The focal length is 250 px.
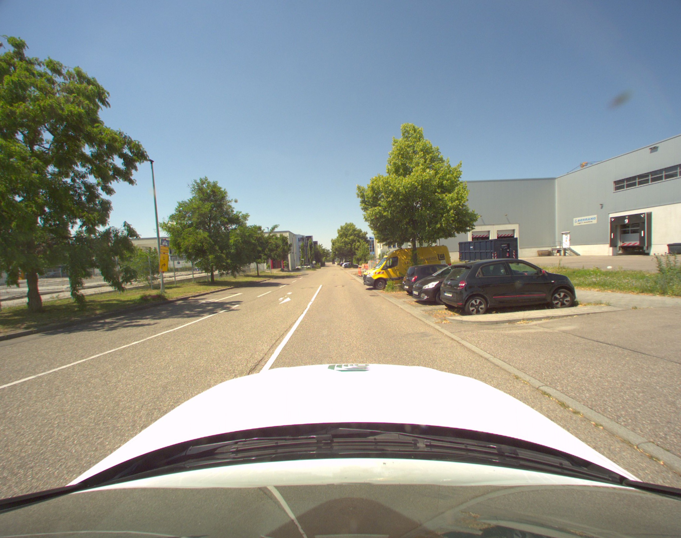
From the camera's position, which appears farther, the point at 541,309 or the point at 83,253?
the point at 83,253

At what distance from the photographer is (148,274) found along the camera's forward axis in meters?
16.6

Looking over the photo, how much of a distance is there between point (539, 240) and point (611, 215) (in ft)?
27.1

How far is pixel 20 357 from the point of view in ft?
17.1

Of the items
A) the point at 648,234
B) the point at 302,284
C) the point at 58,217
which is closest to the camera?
the point at 58,217

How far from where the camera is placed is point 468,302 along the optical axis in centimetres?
711

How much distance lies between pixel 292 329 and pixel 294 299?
6797 mm

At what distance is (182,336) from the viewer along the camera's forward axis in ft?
21.3

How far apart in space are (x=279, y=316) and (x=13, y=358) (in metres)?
5.80

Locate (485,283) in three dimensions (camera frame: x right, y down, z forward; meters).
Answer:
(3.94, 0.43, 7.14)

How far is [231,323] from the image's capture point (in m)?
7.87

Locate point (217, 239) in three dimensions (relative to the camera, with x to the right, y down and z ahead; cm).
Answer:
(-1044, -224, 2084)

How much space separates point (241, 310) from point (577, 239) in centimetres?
4343

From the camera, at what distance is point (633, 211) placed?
27393mm

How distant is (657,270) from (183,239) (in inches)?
1002

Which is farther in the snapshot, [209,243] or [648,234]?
[648,234]

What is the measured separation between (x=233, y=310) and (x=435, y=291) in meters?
8.05

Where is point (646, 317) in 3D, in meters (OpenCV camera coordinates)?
(6.35, 1.03, 5.36)

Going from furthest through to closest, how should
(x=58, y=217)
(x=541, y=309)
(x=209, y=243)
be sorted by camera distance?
(x=209, y=243) > (x=58, y=217) > (x=541, y=309)

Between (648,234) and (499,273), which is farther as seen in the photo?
(648,234)

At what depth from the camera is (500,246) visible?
2466 cm

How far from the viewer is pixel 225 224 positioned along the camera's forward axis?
20.8 meters

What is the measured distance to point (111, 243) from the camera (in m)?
10.9
